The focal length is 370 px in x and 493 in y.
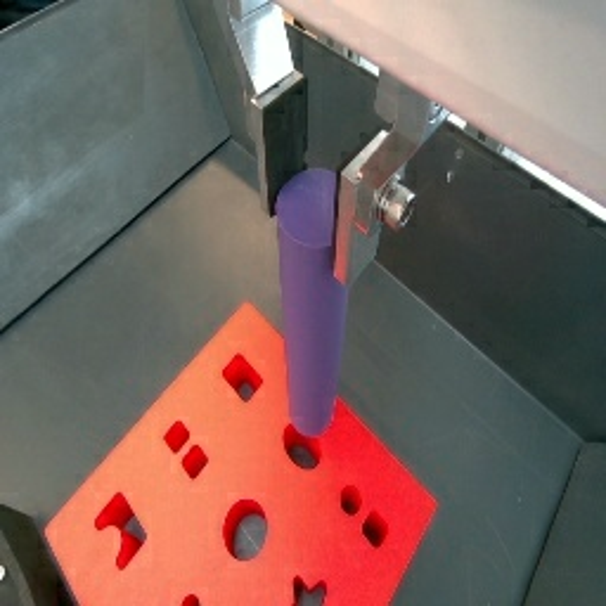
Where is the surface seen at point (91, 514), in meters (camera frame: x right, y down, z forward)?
(-0.169, 0.131, 0.301)

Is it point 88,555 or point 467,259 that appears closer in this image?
point 88,555

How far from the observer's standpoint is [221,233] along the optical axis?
0.490 meters

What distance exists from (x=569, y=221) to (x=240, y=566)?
1.041ft

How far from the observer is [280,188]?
15.4 centimetres

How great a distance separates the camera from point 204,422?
1.094 ft

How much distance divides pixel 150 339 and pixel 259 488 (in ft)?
0.653

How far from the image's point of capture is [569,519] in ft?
1.051

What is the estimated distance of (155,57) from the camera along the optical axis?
504 mm

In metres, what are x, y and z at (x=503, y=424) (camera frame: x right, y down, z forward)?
(0.214, 0.095, 0.380)

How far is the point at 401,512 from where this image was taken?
0.983 feet

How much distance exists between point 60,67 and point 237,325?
1.094ft

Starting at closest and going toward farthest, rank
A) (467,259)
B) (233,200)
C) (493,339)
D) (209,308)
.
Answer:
(467,259)
(493,339)
(209,308)
(233,200)

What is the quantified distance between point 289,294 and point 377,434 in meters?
0.248

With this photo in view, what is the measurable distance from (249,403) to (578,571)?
0.922ft

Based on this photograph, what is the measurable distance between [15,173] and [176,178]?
0.187m

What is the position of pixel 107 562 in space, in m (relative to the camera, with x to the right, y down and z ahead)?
(-0.148, 0.153, 0.287)

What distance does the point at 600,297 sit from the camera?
286 mm

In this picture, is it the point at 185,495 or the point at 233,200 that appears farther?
the point at 233,200

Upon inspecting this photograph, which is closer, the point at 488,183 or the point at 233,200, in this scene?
the point at 488,183

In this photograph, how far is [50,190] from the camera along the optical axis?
449 mm

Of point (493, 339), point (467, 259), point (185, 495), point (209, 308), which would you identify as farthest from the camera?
point (209, 308)

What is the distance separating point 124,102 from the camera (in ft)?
1.603
